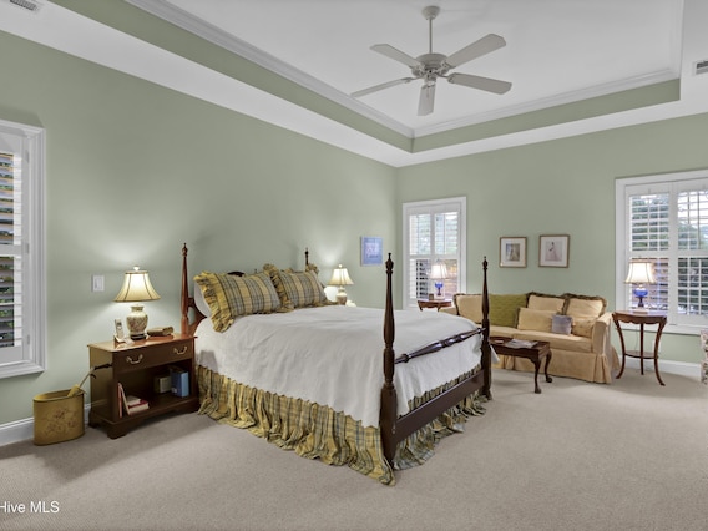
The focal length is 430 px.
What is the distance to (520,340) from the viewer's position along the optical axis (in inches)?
189

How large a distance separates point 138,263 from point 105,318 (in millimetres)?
557

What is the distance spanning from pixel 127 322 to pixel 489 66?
427 cm

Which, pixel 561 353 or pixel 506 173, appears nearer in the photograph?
pixel 561 353

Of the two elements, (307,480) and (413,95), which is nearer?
(307,480)

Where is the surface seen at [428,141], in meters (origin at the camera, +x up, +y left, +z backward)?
(1.89, -1.12, -6.57)

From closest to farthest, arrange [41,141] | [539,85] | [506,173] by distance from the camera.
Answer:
[41,141] → [539,85] → [506,173]

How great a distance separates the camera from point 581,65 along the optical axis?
14.8ft

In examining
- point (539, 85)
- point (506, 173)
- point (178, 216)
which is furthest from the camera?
point (506, 173)

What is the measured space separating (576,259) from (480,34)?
11.0 feet

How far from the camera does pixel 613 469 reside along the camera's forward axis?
283 centimetres

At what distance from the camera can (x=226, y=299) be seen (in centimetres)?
390

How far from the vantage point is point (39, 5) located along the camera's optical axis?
285 cm

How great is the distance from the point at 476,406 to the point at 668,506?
64.0 inches

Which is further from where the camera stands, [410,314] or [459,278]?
[459,278]

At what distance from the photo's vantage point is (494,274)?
21.4 feet

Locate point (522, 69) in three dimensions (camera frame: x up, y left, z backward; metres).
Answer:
(2.08, -1.78, -4.59)

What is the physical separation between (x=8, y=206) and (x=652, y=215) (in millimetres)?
6592

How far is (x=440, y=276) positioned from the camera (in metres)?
6.67

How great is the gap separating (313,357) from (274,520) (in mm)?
1092

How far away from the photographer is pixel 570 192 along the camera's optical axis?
586 centimetres

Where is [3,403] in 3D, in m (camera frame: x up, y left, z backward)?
(-1.01, 2.58, -3.12)

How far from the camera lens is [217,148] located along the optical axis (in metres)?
4.63
